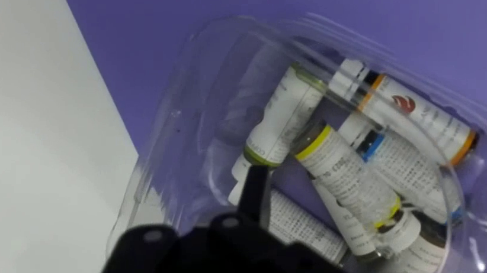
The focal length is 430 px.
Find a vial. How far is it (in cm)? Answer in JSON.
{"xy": [327, 157], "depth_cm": 21.9}
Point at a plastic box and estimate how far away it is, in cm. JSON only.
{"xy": [240, 52], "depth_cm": 25.9}
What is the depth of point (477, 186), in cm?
23.4
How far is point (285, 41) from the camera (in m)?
0.25
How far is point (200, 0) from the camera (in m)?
0.26
